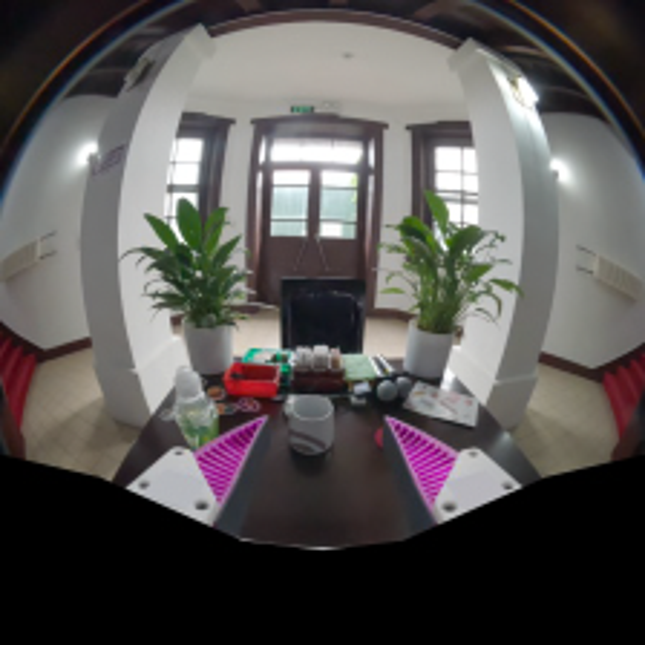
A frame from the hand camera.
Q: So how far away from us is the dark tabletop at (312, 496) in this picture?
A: Around 354 mm
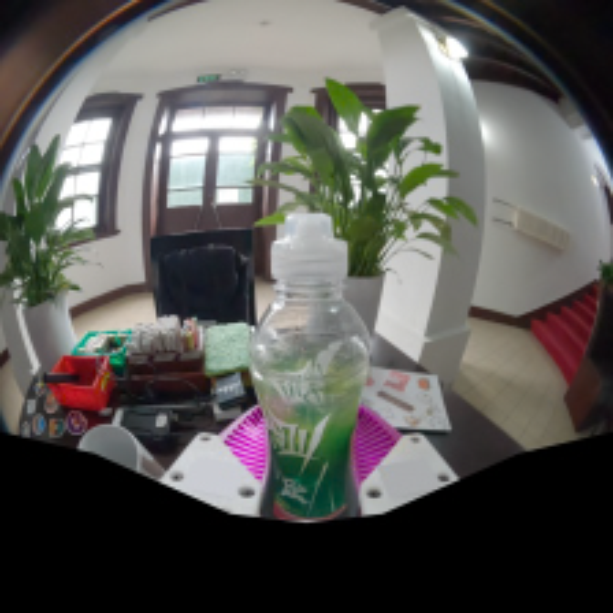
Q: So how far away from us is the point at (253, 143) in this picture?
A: Around 2957 mm
